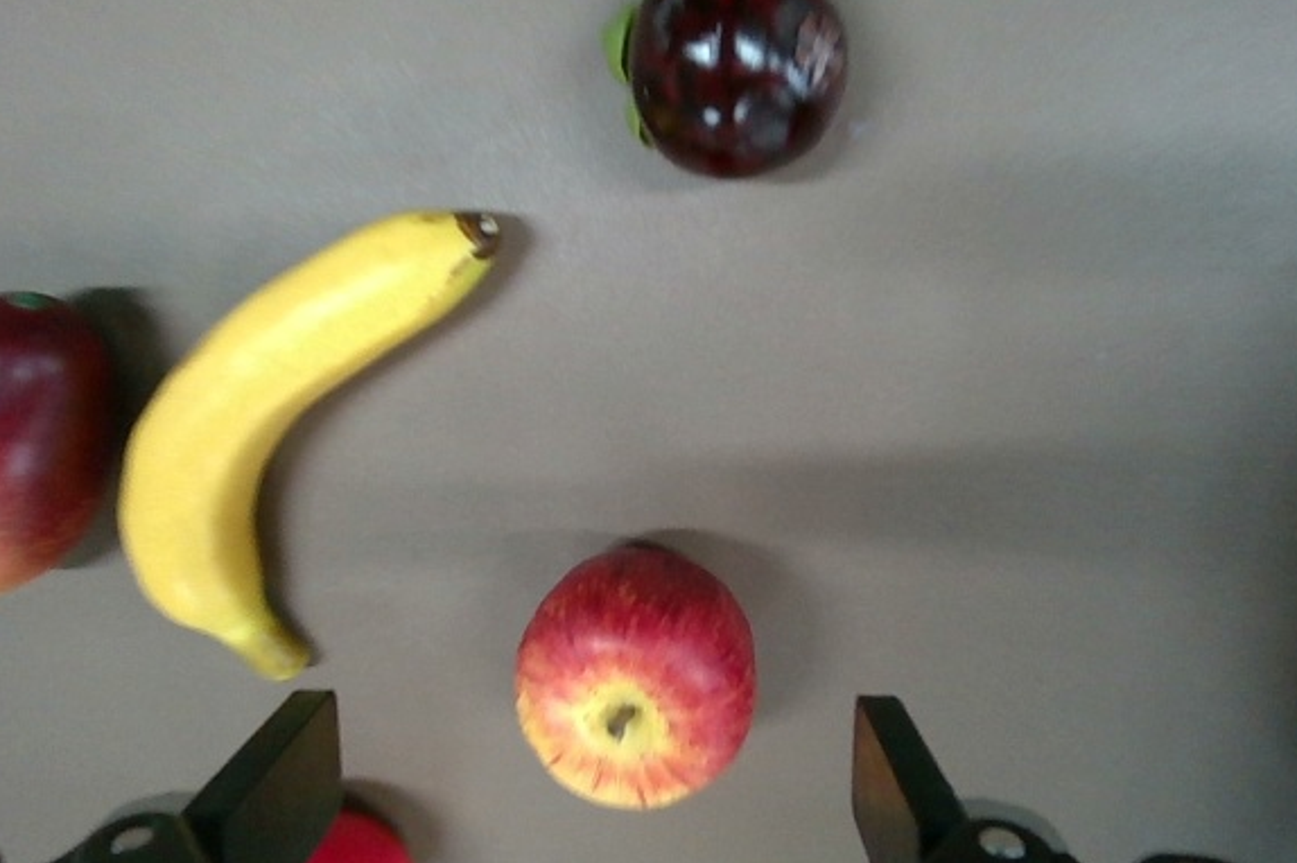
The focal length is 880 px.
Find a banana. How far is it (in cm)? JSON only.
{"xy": [263, 428], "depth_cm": 28.3}
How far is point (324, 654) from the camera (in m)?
0.336
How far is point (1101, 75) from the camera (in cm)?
24.6
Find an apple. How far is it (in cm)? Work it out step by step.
Location: (633, 676)
Opposite edges: (636, 543), (636, 807)
Size in the image = 807 - 543 = 264 px
Real size: about 7.7 cm
Distance from the camera = focal length * real size / size in the image = 880 * 7.7 / 264 = 25.7 cm
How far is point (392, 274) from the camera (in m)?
0.261
